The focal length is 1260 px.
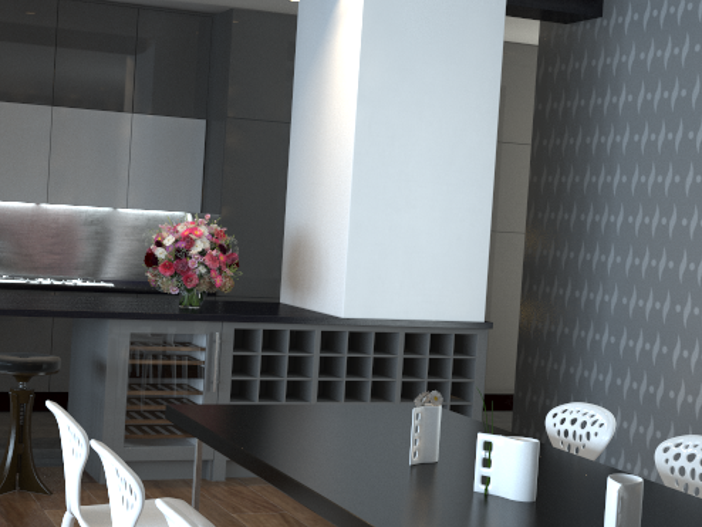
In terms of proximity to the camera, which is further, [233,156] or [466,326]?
[233,156]

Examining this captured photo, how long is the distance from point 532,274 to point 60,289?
130 inches

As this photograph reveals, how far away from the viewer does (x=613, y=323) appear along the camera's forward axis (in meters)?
7.93

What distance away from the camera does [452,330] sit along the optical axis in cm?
757

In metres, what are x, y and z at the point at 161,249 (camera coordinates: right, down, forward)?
(-1.06, -0.08, 7.01)

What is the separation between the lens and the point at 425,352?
24.7 ft

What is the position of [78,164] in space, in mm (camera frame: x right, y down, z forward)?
(-2007, -734, 9200)

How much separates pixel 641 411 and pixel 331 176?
2326 mm

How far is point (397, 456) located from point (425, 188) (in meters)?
3.35

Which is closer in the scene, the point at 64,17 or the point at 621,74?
the point at 621,74

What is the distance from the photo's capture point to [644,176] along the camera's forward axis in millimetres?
7712

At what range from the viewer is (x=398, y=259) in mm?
7347

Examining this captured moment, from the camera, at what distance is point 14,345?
8.68 metres

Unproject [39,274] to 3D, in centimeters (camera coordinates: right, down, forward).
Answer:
(-233, 8, 930)

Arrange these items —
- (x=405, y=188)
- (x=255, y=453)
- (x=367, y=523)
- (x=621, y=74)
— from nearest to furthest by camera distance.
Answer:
(x=367, y=523) < (x=255, y=453) < (x=405, y=188) < (x=621, y=74)

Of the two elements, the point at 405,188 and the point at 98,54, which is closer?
the point at 405,188

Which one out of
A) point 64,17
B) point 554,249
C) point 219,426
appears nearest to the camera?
point 219,426

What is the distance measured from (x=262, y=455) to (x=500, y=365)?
21.1 feet

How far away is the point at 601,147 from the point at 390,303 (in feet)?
6.07

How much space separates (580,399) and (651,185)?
1.49m

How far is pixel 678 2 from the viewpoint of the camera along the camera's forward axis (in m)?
7.49

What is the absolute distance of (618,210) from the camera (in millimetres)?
7923

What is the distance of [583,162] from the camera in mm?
8291
